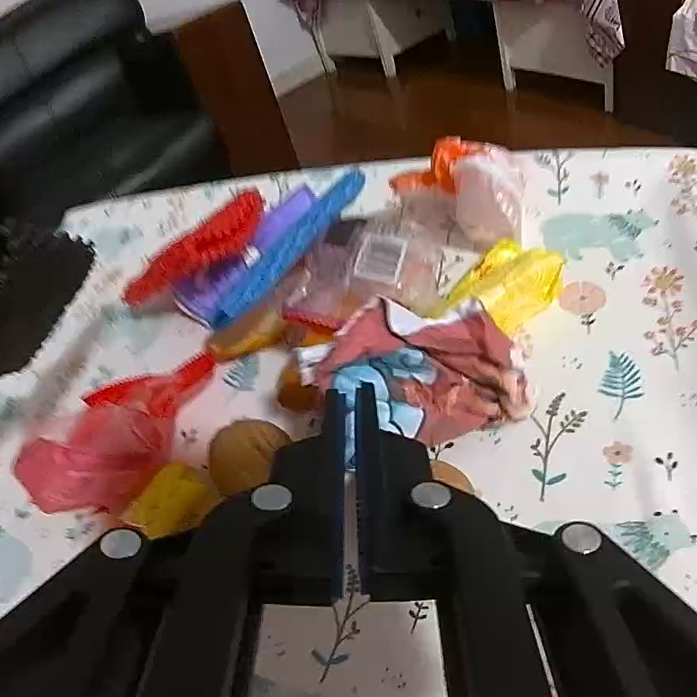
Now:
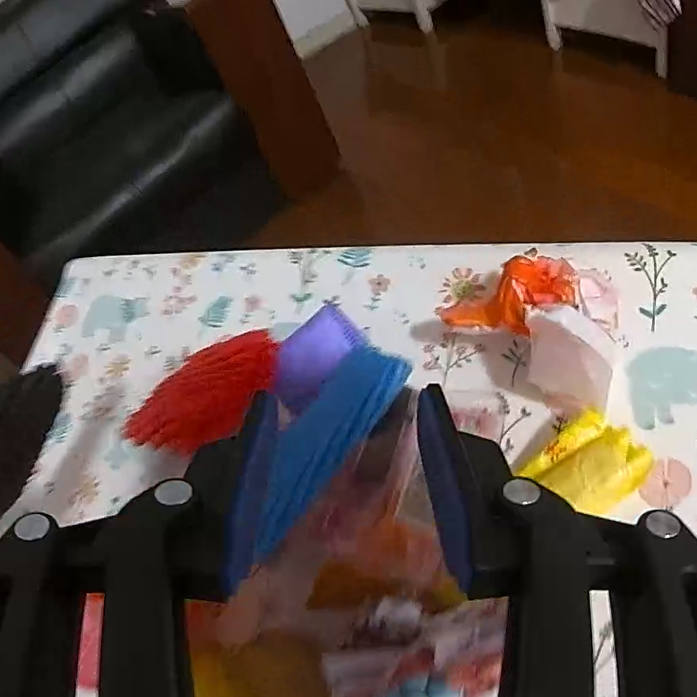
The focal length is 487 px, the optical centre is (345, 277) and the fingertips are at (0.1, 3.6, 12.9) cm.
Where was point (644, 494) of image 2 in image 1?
[563, 305]
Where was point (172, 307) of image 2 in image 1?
[166, 227]
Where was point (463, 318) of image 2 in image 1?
[402, 179]
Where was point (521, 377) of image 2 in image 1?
[454, 235]
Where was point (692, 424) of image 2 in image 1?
[599, 259]
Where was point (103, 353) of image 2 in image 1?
[100, 270]
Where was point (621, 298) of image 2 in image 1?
[531, 182]
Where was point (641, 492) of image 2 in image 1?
[561, 302]
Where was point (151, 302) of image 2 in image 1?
[147, 226]
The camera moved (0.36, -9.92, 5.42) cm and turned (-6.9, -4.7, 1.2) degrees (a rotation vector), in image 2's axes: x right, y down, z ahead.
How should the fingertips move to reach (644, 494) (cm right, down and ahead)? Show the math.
Match in image 1: (563, 305)
Lens distortion: too large to triangulate
Depth ≈ 15.0 cm
Right of the camera ≈ 11.7 cm
Down from the camera ≈ 8.5 cm
From the fingertips = (right, down, depth) − fingertips = (11.7, 8.5, 15.0) − (0.1, 3.6, 12.9) = (11.6, 4.9, 2.1) cm
If I closed now, would that point be between the fingertips? no
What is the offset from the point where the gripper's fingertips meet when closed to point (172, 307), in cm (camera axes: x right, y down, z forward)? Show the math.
Match in image 1: (166, 227)
Lens distortion: small
Corrected for the turn = (166, 227) rotated by (6.9, 4.7, -1.2) degrees = (206, 172)
Parallax in y = 172 − 307 = -135 px
Pixels from centre = 172 − 277 = -105 px
Depth = (focal length × move down − pixels from centre × move ahead) / parallax = (487 × (-9.92) − (-105) × 5.42) / (-135) = (-4831.04 − (-569.1)) / (-135) = -4261.94 / (-135) = 31.6 cm
Right of the camera ≈ -11.8 cm
Down from the camera ≈ 2.0 cm
From the fingertips = (right, down, depth) − fingertips = (-11.8, 2.0, 31.6) − (0.1, 3.6, 12.9) = (-11.9, -1.6, 18.7) cm
If I closed now, would that point be between the fingertips? no
